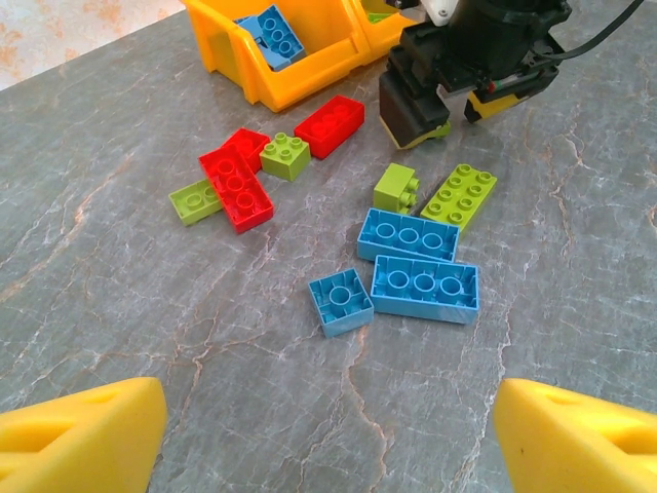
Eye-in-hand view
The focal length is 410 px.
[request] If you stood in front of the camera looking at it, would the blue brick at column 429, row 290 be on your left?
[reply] yes
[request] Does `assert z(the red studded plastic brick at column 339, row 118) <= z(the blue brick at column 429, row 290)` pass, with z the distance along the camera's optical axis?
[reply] no
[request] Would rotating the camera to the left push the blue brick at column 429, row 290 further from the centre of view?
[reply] yes
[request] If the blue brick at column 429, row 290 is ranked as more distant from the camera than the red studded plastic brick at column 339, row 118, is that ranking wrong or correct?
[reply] wrong
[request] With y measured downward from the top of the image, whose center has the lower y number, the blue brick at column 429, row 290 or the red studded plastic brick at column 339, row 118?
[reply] the red studded plastic brick
